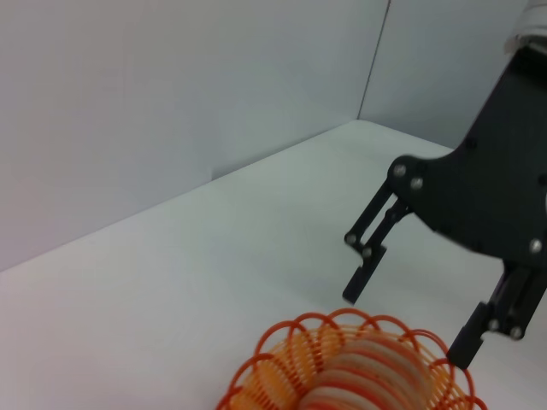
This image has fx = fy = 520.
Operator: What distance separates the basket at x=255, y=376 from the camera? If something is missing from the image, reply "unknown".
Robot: It's roughly 297 millimeters from the lens.
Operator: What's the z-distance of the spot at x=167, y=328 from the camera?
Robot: Around 379 millimeters.
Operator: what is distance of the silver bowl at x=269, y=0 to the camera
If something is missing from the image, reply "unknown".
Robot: unknown
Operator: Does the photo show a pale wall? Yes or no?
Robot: Yes.
